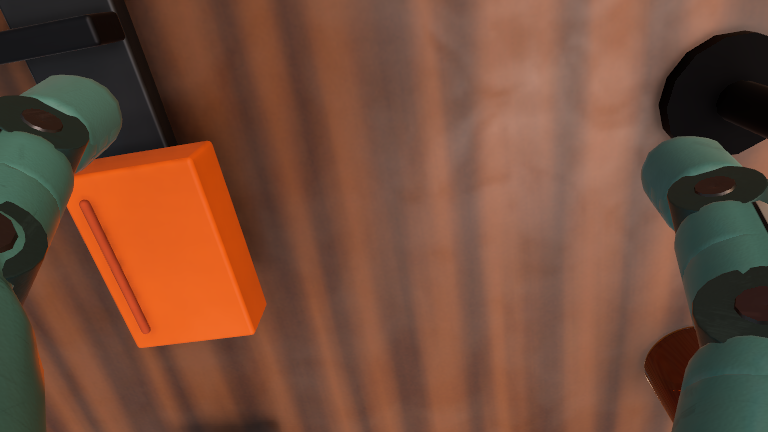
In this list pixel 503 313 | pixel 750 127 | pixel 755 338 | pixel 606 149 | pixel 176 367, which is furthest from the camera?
pixel 176 367

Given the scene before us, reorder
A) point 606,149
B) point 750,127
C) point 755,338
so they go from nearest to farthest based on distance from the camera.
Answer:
1. point 755,338
2. point 750,127
3. point 606,149

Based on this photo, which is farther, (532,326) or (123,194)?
(532,326)

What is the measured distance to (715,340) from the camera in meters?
0.068

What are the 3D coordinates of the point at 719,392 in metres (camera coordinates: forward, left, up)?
(0.061, -0.042, -0.022)

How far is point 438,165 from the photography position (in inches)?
9.64

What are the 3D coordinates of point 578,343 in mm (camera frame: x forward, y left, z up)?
(292, -117, -77)

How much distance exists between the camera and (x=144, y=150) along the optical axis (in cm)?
23.4

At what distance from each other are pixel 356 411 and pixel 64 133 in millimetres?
275

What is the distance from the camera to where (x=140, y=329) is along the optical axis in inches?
8.94

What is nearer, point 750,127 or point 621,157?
point 750,127

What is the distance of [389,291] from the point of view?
0.918 ft

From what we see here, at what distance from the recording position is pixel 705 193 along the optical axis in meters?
0.095

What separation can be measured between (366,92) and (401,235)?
0.079m

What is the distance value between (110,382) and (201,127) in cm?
19.4

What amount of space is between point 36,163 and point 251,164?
16.5cm

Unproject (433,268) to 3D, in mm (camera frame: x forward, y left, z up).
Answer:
(272, -28, -29)

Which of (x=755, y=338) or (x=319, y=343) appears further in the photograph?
(x=319, y=343)

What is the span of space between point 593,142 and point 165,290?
8.40 inches

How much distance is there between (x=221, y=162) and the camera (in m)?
0.248

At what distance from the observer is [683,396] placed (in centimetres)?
6.6

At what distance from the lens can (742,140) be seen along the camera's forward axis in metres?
0.224

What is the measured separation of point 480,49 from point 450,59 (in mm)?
14
